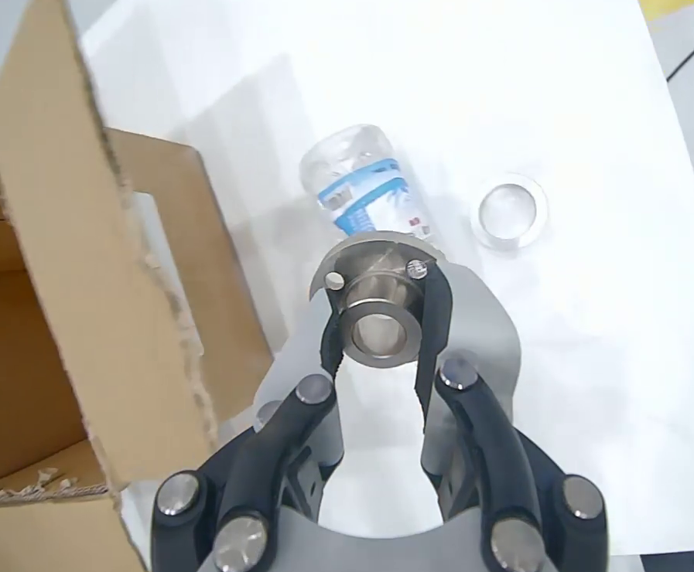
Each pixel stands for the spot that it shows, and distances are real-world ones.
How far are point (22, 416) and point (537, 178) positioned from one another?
0.566 metres

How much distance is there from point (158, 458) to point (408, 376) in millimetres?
177

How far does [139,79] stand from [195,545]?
436 mm

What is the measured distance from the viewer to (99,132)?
17.1cm

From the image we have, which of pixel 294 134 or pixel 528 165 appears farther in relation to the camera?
pixel 294 134

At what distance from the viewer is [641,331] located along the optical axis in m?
0.220

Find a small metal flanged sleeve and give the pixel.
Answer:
[380,329]

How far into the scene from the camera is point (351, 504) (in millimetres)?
356

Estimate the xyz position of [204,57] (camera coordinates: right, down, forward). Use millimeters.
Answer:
(-128, -202, 340)

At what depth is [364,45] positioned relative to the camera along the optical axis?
272mm

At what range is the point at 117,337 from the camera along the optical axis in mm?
196

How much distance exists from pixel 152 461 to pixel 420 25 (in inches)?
12.34

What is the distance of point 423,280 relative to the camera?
4.68 inches

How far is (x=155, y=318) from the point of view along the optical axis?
180 mm

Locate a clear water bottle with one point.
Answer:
(367, 187)

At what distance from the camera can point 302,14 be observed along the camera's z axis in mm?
291

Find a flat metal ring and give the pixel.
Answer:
(510, 216)

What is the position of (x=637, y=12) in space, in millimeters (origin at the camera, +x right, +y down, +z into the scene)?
(173, -164, 190)

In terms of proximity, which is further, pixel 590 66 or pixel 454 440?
pixel 590 66

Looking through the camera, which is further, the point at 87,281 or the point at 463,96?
the point at 463,96
